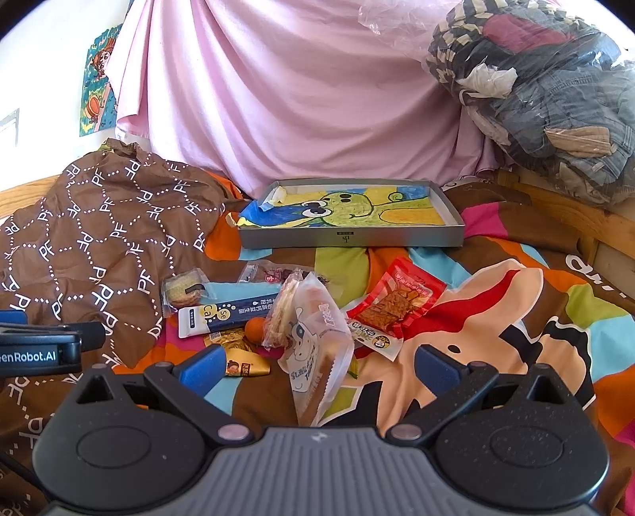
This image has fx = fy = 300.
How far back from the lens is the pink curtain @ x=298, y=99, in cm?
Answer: 58.8
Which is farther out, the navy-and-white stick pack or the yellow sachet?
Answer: navy-and-white stick pack
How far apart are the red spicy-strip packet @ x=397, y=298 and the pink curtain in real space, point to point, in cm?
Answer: 51.0
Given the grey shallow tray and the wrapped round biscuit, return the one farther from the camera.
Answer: grey shallow tray
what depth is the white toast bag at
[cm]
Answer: 21.0
